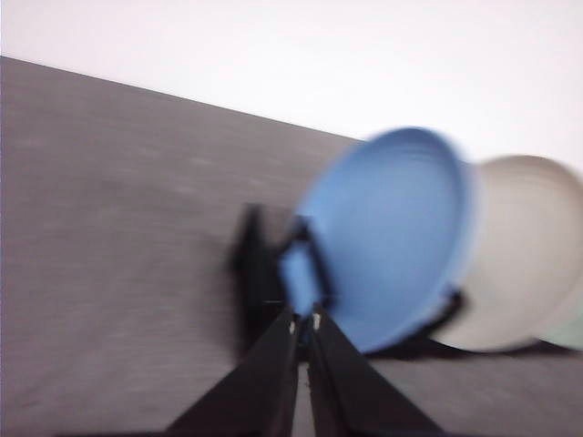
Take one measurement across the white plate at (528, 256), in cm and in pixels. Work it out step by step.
Real size ≈ 18.5 cm
Edges: (499, 347), (547, 159)
Size in pixels = √((547 − 499)² + (347 − 159)²) = 194 px
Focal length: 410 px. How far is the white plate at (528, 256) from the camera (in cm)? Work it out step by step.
Depth = focal length × real size ÷ size in pixels = 410 × 18.5 ÷ 194 = 39.1 cm
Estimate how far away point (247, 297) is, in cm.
37.1
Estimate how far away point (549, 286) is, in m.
0.369
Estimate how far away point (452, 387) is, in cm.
38.4
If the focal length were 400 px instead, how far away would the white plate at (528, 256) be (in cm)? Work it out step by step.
Depth = focal length × real size ÷ size in pixels = 400 × 18.5 ÷ 194 = 38.1 cm
